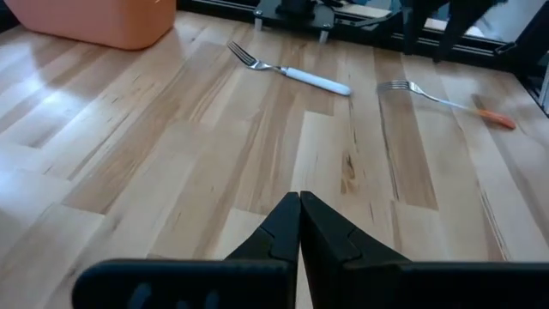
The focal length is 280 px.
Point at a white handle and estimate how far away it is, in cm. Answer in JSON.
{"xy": [300, 75], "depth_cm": 35.4}
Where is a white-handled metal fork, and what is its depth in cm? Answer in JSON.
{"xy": [256, 64], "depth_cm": 37.2}
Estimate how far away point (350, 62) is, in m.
0.407
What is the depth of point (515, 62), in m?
0.425
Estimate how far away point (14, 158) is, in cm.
23.3
